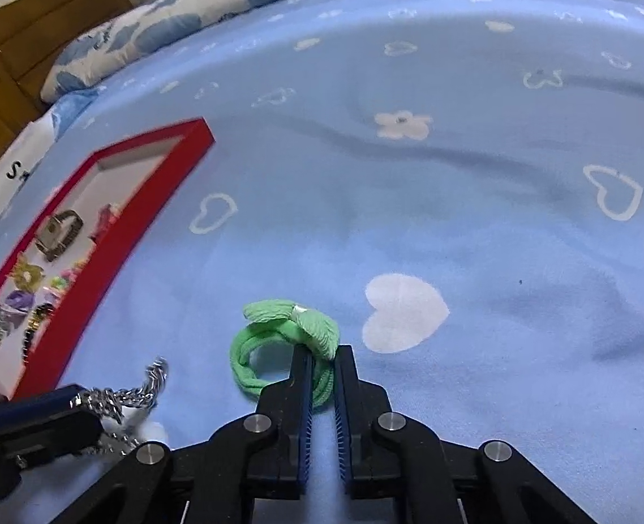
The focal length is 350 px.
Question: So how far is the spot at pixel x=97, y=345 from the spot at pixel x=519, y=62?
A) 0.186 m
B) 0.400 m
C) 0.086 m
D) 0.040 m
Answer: B

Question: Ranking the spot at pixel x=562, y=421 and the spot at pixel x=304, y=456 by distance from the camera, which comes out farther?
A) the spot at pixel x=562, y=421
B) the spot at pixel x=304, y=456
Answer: A

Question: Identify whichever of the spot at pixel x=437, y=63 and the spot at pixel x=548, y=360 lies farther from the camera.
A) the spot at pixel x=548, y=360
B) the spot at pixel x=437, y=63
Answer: B

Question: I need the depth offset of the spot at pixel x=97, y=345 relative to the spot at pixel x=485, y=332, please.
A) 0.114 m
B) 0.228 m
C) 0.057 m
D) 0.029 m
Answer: C

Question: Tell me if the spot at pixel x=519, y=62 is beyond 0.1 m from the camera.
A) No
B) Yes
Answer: B

